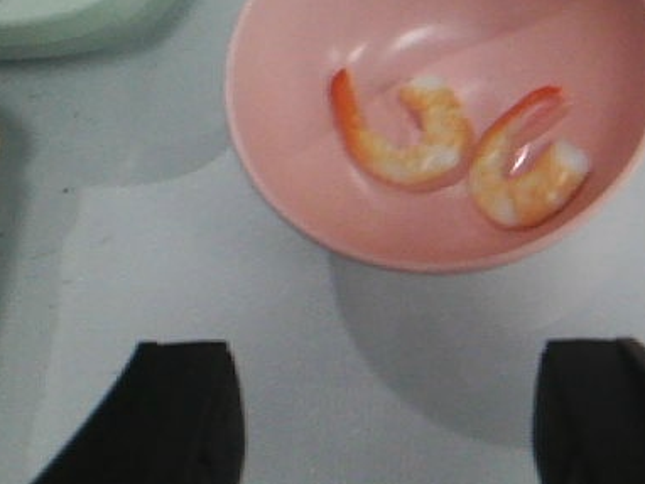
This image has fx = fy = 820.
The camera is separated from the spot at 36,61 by 360mm.
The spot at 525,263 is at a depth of 284mm.
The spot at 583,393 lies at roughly 97mm from the camera.
